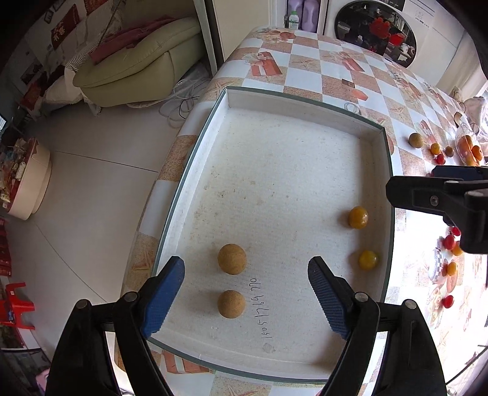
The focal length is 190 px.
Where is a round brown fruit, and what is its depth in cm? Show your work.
Pixel: (232, 260)
Edges: (232, 243), (232, 274)
Apparent span = 274 - 243 = 31 px
Physical span: about 2.7 cm
Distance = focal length * physical span / apparent span = 190 * 2.7 / 31 = 16.5 cm
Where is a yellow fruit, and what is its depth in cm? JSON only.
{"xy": [358, 215], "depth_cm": 16.2}
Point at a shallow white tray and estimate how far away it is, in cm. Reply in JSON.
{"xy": [278, 168], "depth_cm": 20.0}
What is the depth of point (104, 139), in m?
1.02
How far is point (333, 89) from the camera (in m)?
0.25
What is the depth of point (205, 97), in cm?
24.6
